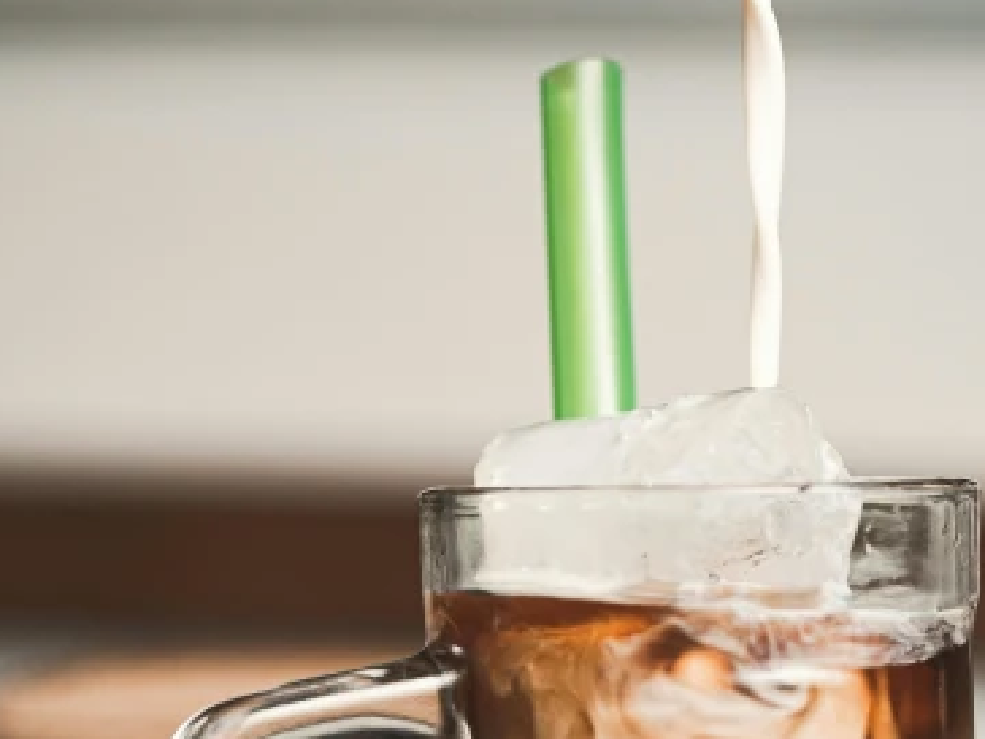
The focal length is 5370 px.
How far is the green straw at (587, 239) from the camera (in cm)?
79.5
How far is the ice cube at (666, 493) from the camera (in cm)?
74.6
